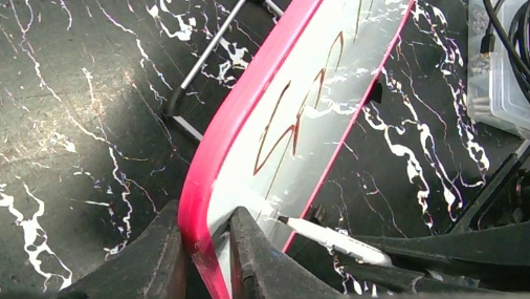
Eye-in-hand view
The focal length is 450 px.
[request] left or right of the jaws: the white marker
[reply] right
[request] Project the fingertip-to-white marker vector onto the approach axis: how long is it, in m?
[reply] 0.044 meters
